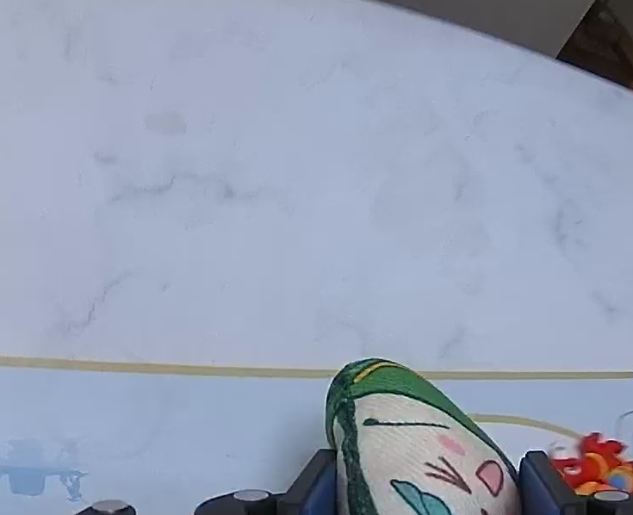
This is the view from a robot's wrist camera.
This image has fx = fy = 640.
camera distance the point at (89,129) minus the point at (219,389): 2.4 inches.
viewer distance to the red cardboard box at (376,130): Red cardboard box not found.
